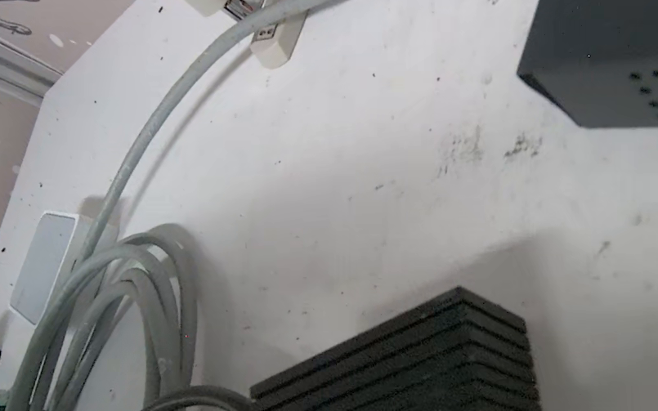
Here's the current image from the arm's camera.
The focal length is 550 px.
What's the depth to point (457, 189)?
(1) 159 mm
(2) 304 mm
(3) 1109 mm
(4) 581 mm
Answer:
1
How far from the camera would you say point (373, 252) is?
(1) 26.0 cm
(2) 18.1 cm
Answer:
2
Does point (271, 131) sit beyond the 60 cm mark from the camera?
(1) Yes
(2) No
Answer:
2
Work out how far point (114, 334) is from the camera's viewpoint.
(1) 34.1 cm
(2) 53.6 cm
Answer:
1
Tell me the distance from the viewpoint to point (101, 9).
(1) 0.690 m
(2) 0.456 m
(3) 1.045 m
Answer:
1
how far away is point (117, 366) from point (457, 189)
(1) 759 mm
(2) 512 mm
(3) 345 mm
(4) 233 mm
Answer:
4
